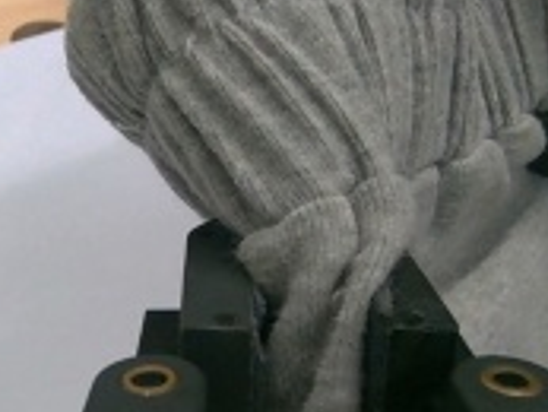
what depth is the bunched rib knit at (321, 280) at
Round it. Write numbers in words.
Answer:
nine centimetres
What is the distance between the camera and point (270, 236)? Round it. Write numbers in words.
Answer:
nine centimetres
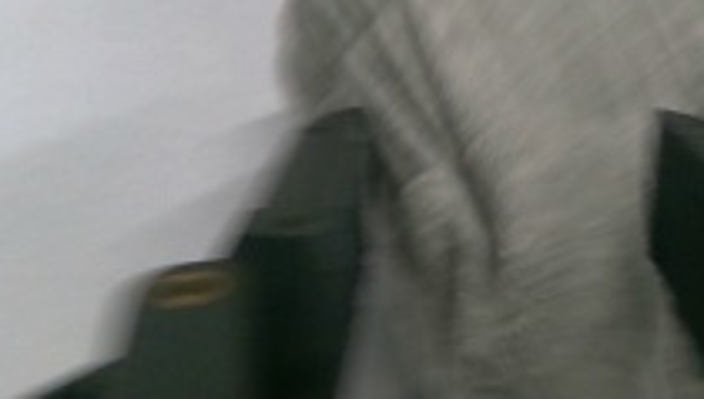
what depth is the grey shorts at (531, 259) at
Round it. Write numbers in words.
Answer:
twelve centimetres
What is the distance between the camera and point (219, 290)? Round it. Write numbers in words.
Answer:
seven centimetres
